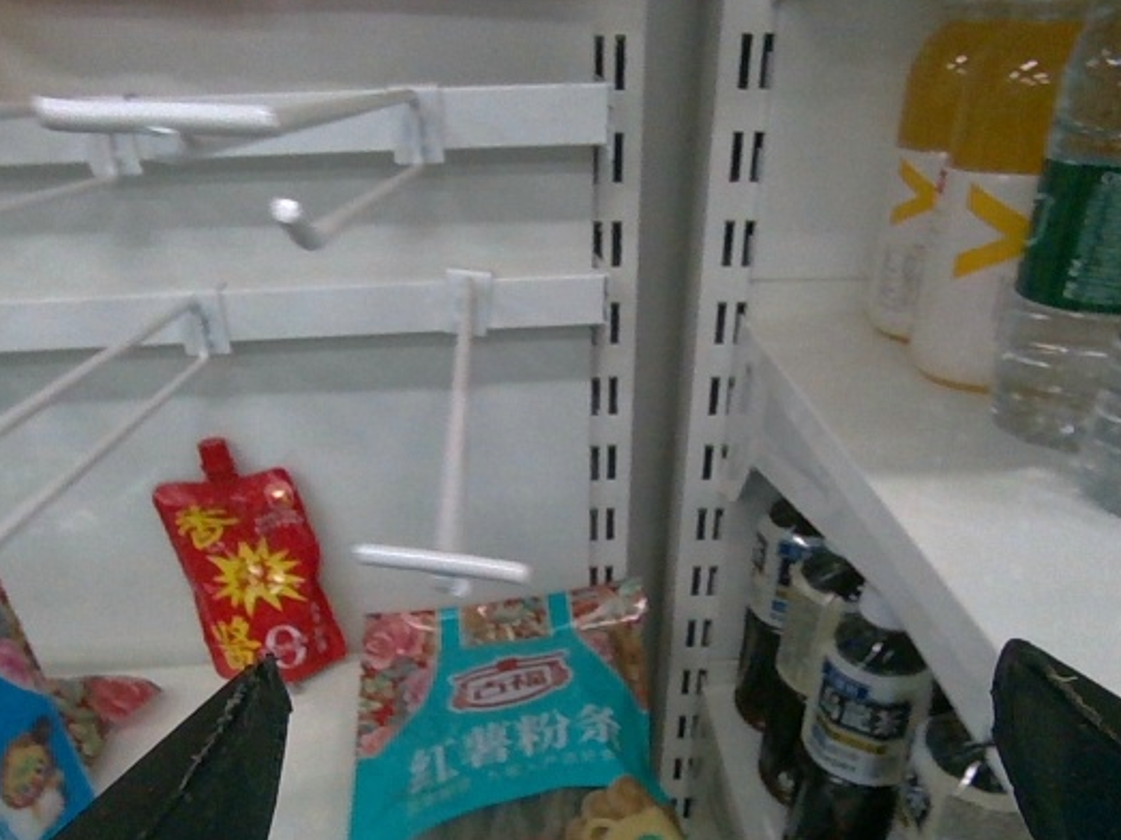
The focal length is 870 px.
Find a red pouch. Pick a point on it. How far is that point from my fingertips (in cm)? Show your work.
Where the fingertips would meet: pixel (632, 702), depth ≈ 10.0 cm
Red pouch: pixel (241, 532), depth ≈ 55.9 cm
Forward = object depth − fingertip depth = 55.9 − 10.0 = 45.9 cm
Right of the fingertips ≈ -21.4 cm
Down from the fingertips ≈ -0.6 cm
Straight-line distance = √(forward² + right² + down²) = √(45.9² + (-21.4)² + (-0.6)²) = 50.6 cm
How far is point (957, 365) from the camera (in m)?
0.423
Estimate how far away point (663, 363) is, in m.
0.585
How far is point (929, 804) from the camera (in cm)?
38.2
